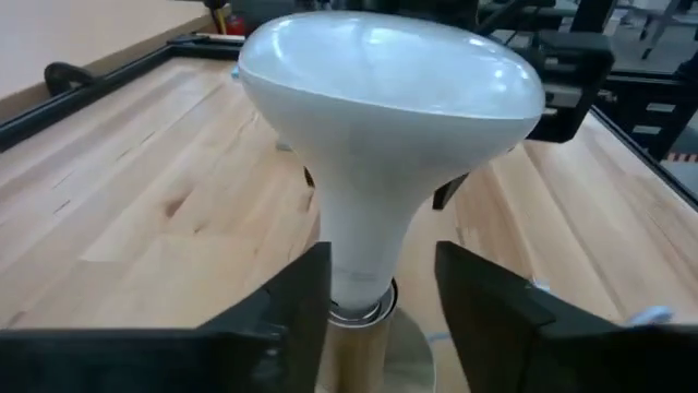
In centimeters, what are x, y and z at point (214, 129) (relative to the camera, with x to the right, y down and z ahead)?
(-15.8, -8.1, 40.4)

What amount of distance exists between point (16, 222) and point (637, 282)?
0.474m

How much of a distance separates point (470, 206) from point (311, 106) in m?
0.257

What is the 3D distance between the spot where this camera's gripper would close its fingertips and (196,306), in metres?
0.164

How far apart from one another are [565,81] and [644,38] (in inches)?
116.96

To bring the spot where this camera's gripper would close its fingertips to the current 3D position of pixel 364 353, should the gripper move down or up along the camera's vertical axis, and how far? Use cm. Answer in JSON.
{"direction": "down", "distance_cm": 5.0}

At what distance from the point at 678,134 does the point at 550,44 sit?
2.140 ft

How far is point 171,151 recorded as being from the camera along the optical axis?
0.364 meters

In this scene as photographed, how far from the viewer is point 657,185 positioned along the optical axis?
36.4cm

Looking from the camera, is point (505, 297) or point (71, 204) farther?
point (71, 204)

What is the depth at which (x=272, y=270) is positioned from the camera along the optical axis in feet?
0.812

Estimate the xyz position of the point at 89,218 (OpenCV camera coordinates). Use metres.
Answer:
(-0.209, 0.015, 0.279)

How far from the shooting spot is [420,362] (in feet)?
0.643

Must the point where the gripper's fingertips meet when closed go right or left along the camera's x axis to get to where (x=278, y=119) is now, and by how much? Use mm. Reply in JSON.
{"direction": "left", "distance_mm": 30}

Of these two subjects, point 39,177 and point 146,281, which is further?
point 39,177

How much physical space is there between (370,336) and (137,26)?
784 millimetres

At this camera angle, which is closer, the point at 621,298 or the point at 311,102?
the point at 311,102

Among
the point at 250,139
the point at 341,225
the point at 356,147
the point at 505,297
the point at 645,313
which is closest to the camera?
the point at 505,297

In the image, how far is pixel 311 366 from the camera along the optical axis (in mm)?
77

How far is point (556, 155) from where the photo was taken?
0.401m

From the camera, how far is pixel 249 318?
61mm

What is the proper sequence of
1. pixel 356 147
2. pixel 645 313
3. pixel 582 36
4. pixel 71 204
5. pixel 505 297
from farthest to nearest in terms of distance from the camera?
1. pixel 71 204
2. pixel 645 313
3. pixel 582 36
4. pixel 356 147
5. pixel 505 297

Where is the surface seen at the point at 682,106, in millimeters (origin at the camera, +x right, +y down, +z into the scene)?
(548, -156, 581)

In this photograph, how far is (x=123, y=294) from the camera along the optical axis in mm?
228

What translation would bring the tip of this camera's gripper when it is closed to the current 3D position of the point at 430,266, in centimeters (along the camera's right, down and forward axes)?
(4.7, 3.0, 14.9)

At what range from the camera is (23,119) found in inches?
14.79

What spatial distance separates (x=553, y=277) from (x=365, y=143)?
229 millimetres
